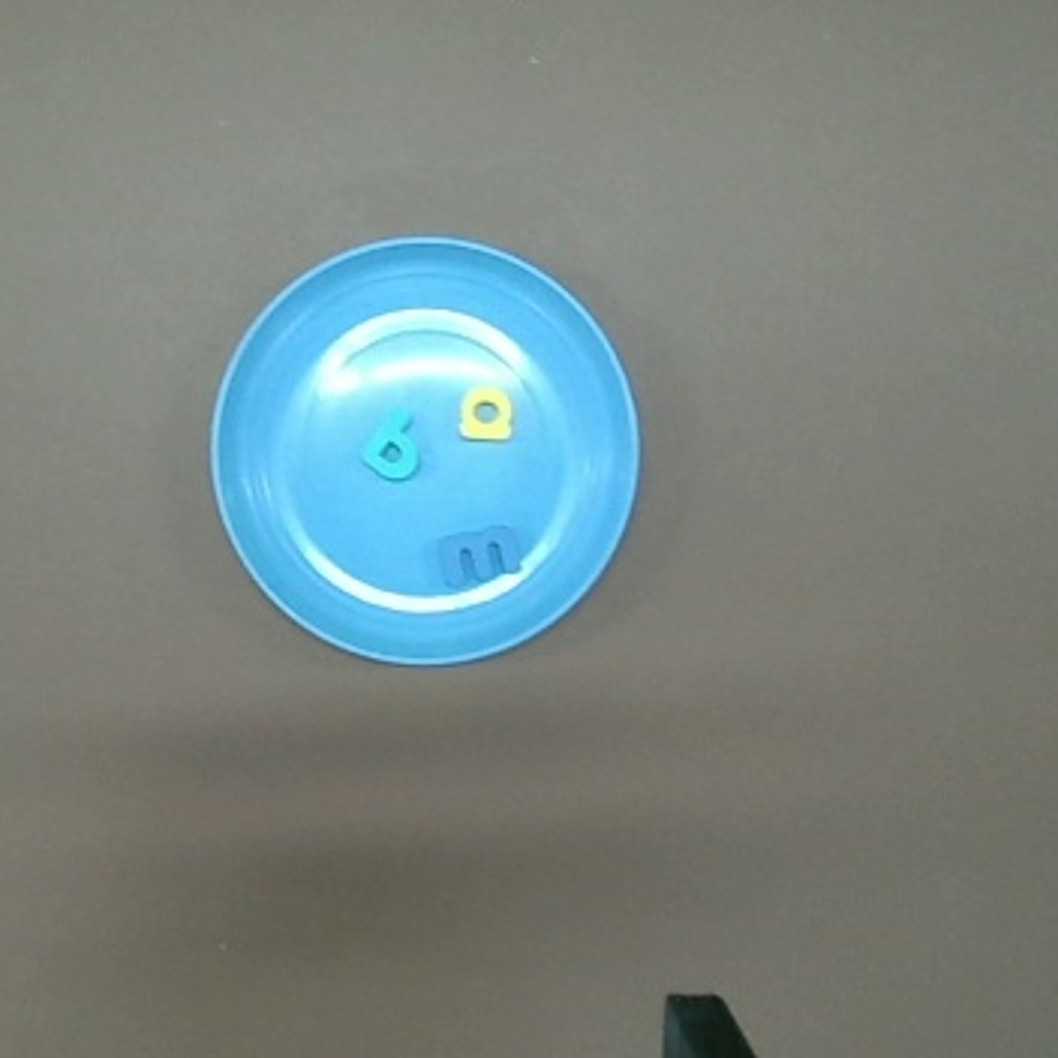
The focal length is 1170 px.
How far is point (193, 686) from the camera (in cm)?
58.3
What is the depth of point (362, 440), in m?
0.56
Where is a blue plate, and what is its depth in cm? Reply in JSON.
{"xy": [299, 494], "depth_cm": 56.3}
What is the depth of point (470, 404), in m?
0.56
